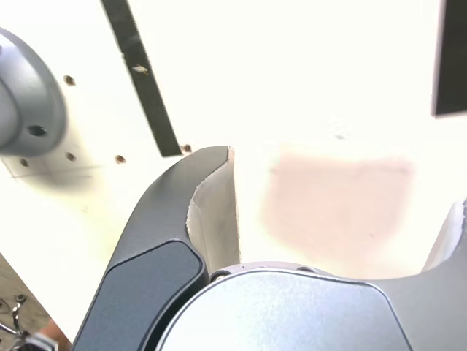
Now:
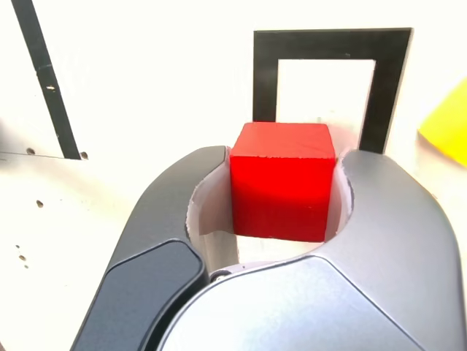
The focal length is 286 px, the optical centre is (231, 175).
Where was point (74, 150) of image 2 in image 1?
[173, 144]
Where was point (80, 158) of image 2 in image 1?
[181, 152]
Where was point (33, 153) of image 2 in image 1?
[122, 161]
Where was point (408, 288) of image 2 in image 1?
out of view
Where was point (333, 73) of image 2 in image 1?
out of view
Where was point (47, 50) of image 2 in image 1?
[134, 18]
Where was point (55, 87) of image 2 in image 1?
[147, 68]
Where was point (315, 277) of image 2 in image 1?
on the gripper
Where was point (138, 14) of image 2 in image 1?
out of view
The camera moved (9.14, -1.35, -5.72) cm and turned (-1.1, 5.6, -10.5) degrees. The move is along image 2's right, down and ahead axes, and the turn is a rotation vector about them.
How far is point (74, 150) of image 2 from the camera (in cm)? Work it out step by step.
In image 1: (173, 144)
Lens distortion: small
With the camera's turn undone = (173, 144) rotated by (1.1, -5.6, 10.5) degrees = (151, 125)
Disparity in x = 151 - 74 = 77 px
Pixels from centre = 151 - 231 = -80 px
Depth = (focal length · move right - pixels from centre · move ahead) / disparity = (286 · 9.14 - (-80) · (-5.72)) / 77 = (2614.04 - 457.6) / 77 = 2156.44 / 77 = 28.0 cm
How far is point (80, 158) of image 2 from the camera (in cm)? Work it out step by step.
In image 1: (181, 152)
Lens distortion: small
With the camera's turn undone = (181, 152) rotated by (1.1, -5.6, 10.5) degrees = (157, 134)
Disparity in x = 157 - 80 = 77 px
Pixels from centre = 157 - 231 = -74 px
Depth = (focal length · move right - pixels from centre · move ahead) / disparity = (286 · 9.14 - (-74) · (-5.72)) / 77 = (2614.04 - 423.28) / 77 = 2190.76 / 77 = 28.5 cm
